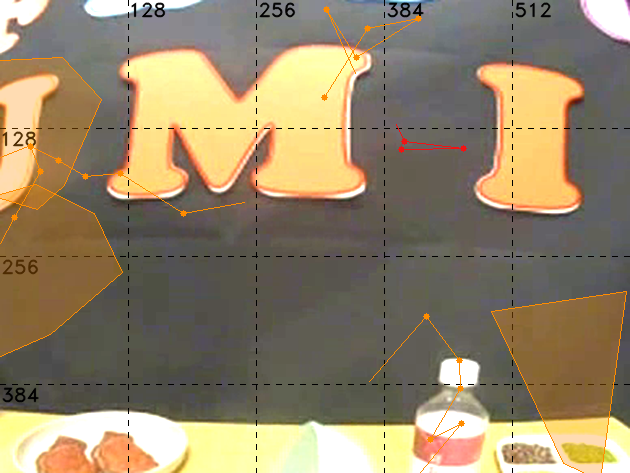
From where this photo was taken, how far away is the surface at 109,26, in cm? Looks like 65.4 cm.
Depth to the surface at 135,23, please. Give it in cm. The surface at 135,23 sits about 65.3 cm away.
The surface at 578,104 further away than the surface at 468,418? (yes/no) yes
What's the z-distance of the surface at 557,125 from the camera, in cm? Somewhere near 65.4 cm.
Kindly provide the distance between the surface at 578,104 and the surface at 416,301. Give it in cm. Roughly 39.1 cm in a straight line.
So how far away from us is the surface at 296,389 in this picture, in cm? Maybe 65.6 cm.
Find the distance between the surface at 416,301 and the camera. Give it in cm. Approximately 65.5 cm.
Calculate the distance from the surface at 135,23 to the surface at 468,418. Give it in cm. I'd say 67.9 cm.
